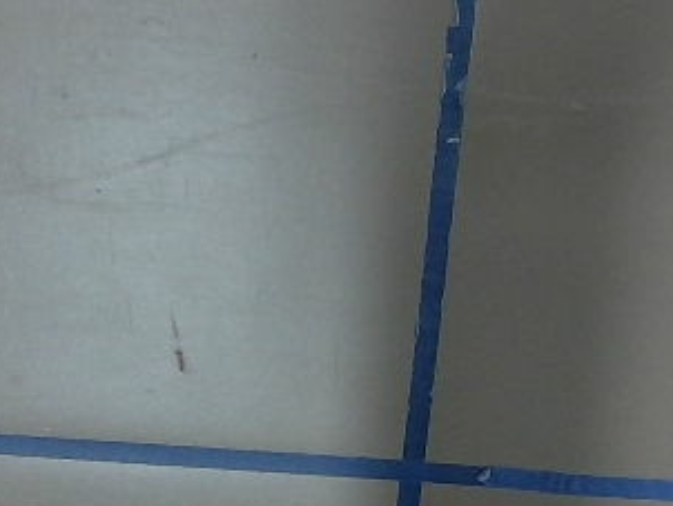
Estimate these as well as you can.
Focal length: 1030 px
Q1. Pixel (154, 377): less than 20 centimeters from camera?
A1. no

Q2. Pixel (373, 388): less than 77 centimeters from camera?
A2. yes

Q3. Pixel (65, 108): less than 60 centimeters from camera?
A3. yes

